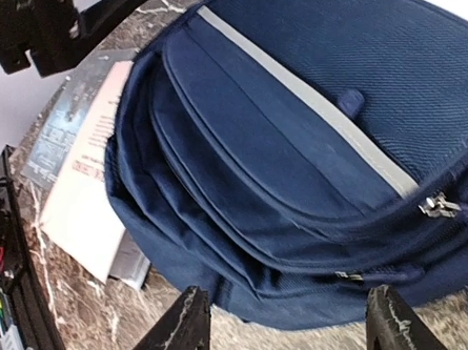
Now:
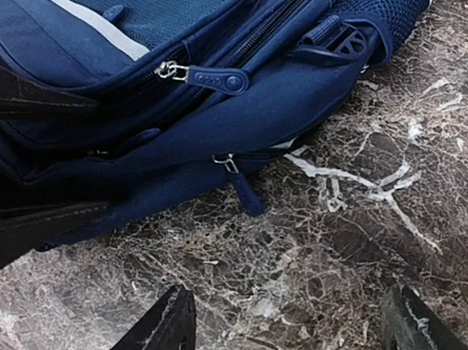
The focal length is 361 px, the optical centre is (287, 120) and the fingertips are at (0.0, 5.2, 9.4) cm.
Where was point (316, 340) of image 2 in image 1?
out of view
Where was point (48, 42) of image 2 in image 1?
[274, 135]
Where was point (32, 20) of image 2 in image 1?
[236, 87]
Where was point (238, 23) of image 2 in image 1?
out of view
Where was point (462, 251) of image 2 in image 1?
out of view
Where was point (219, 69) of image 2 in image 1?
out of view
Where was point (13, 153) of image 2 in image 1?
[239, 260]
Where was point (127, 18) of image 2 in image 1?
[368, 111]
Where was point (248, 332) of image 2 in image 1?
out of view
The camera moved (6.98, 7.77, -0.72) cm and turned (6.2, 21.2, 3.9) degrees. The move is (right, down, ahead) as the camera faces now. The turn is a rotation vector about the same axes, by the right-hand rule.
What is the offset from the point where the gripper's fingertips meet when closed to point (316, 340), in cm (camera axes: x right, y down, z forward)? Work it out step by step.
Match in image 1: out of view, so can't triangulate
Depth: about 15.7 cm
Right of the camera: about 1.4 cm
Down from the camera: about 10.9 cm
Offset = (right, down, depth) - fingertips = (1.4, 10.9, 15.7) - (0.0, 5.2, 9.4) = (1.4, 5.7, 6.3) cm
Between the fingers? no
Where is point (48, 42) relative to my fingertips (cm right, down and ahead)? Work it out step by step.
Match in image 1: (274, 135)
Lens distortion: too large to triangulate
Depth: about 18.3 cm
Right of the camera: about -14.5 cm
Down from the camera: about -4.8 cm
Offset = (right, down, depth) - fingertips = (-14.5, -4.8, 18.3) - (0.0, 5.2, 9.4) = (-14.5, -10.0, 8.9) cm
Between the fingers? no
